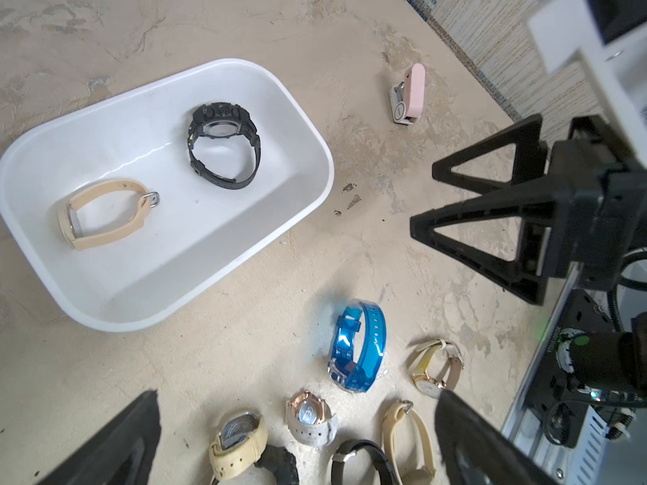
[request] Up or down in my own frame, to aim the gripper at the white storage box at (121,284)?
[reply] To aim directly at the white storage box at (121,284), the end effector must shift, in its own frame, down.
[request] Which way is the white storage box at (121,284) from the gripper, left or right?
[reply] For the white storage box at (121,284), it's left.
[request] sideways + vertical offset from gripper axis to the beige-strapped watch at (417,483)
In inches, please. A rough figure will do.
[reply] Move the gripper 4 in to the right and 8 in down.
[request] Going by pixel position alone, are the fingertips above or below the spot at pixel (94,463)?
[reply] The fingertips appear above the spot at pixel (94,463) in the picture.
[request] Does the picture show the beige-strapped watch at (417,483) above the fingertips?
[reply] No.
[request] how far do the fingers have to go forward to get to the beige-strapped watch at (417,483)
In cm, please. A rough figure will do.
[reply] 7 cm or so.
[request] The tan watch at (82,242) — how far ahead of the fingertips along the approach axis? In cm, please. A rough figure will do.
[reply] The tan watch at (82,242): 14 cm.
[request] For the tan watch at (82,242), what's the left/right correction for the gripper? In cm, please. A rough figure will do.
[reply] Estimate: 17 cm to the left.
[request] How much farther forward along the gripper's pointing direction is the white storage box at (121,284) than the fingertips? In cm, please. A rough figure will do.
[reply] The white storage box at (121,284): 14 cm.
